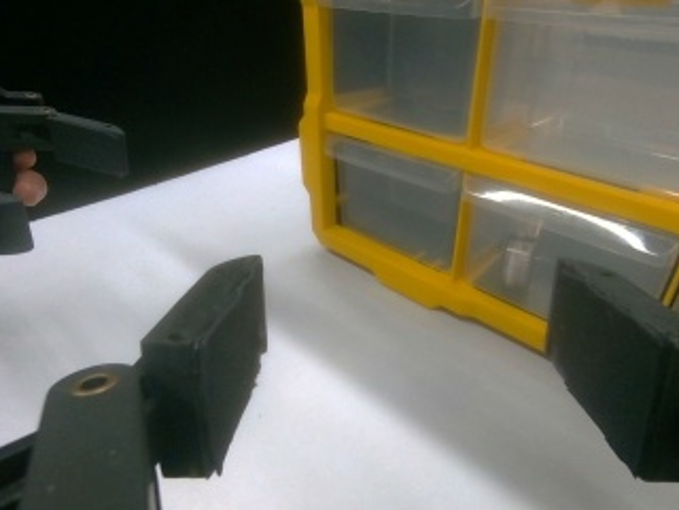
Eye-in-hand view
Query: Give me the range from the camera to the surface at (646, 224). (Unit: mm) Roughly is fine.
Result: 211 mm
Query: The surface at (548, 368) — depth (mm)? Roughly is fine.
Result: 280 mm
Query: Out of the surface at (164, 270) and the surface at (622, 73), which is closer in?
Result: The surface at (622, 73)
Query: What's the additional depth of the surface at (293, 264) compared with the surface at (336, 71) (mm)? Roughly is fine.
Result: 61 mm
